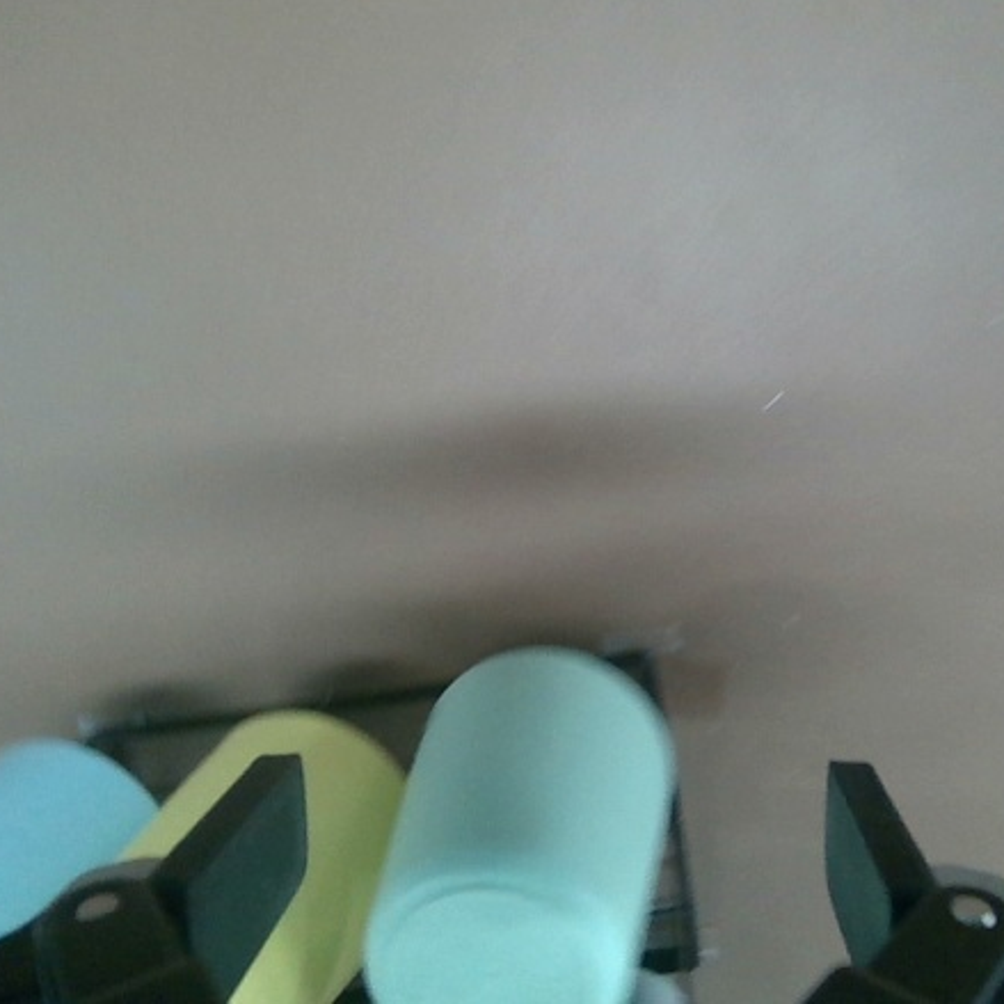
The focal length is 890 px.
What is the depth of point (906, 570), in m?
0.334
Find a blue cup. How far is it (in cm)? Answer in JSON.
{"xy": [10, 833], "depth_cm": 23.2}
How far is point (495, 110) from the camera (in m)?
0.308
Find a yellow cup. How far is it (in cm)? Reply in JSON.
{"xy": [353, 783], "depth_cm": 25.0}
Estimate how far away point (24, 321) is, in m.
0.316
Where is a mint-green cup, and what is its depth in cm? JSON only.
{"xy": [524, 833], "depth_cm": 19.0}
